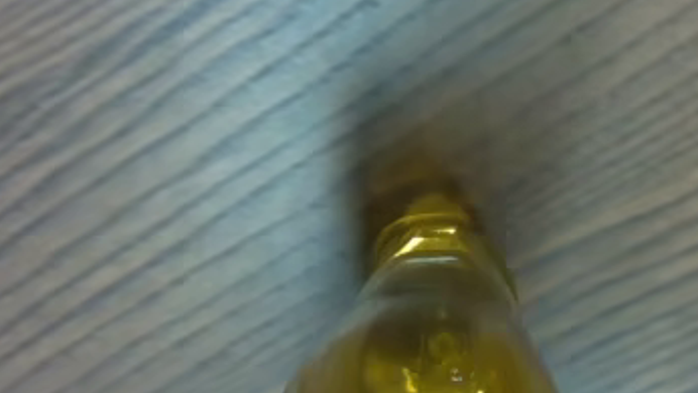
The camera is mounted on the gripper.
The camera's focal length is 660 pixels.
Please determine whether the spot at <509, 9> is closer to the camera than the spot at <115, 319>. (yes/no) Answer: yes
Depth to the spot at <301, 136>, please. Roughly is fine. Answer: about 21 centimetres
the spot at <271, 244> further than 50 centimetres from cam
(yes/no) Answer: no
